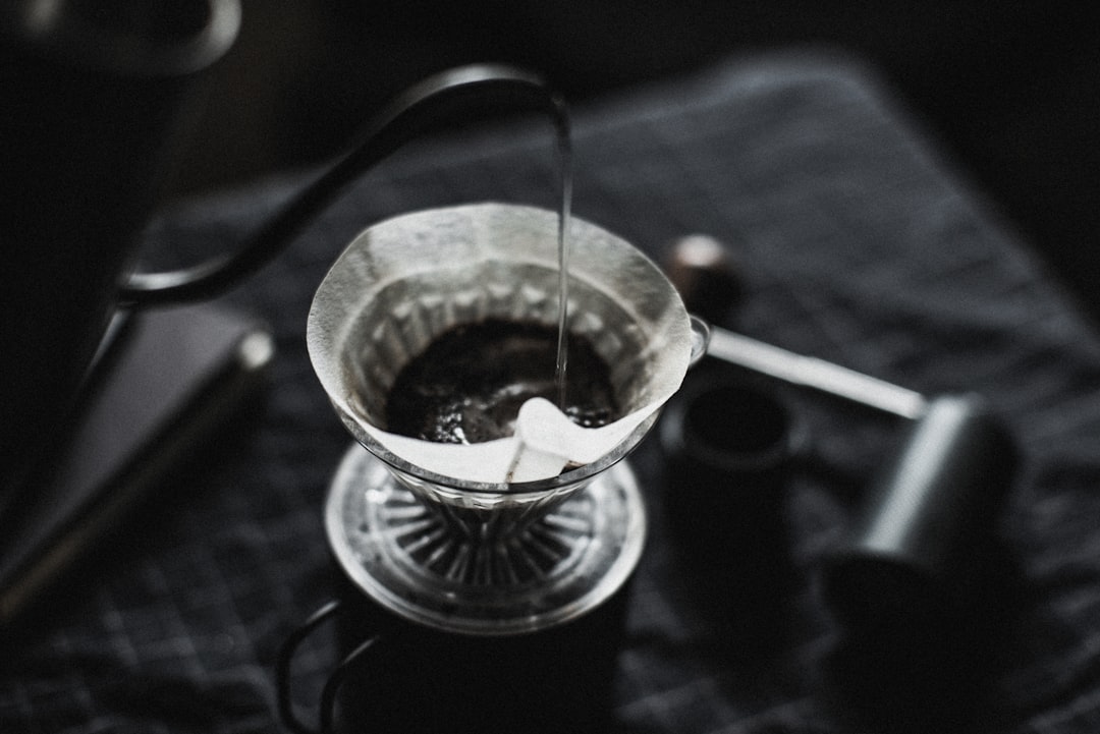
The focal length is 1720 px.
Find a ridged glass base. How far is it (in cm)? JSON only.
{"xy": [482, 551], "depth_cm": 52.8}
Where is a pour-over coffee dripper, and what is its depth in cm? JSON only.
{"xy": [455, 513], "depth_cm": 51.4}
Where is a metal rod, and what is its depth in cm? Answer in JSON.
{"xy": [815, 375], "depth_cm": 67.3}
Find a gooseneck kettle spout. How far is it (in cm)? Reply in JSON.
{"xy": [346, 169], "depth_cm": 53.9}
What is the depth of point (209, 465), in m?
0.67
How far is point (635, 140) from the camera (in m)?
0.84
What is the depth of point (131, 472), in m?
0.63
